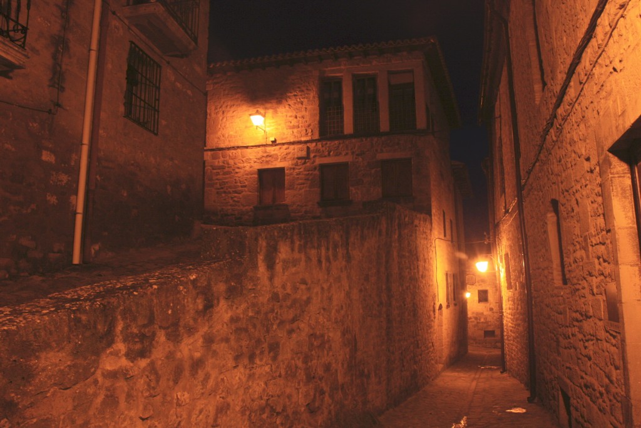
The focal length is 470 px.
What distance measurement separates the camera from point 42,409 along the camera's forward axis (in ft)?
7.95

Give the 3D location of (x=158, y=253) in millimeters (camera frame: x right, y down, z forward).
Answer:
(-2887, 701, 8312)

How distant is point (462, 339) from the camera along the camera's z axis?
742 inches

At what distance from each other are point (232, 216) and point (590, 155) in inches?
471

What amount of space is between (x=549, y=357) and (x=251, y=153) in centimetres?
1072

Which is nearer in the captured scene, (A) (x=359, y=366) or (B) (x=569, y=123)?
(B) (x=569, y=123)

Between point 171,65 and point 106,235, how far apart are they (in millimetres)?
4112

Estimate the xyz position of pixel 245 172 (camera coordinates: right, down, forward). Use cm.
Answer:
(-244, -135, 1523)

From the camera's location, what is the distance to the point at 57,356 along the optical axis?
2547mm

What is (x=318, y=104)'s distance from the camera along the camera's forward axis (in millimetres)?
14977

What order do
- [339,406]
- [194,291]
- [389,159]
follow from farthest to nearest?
[389,159]
[339,406]
[194,291]

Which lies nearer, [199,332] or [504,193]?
[199,332]

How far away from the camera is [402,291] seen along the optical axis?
9766 mm

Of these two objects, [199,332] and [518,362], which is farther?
[518,362]

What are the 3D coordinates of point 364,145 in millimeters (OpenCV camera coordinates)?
(1379, -2131, 14609)

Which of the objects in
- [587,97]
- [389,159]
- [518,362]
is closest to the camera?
[587,97]

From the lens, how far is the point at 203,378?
3.67 metres

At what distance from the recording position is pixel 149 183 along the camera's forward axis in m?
8.92

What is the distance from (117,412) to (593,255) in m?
4.38

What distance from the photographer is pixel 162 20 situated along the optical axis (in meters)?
8.48

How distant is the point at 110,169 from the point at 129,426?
18.9ft

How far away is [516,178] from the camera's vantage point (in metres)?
9.52

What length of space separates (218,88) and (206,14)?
463cm
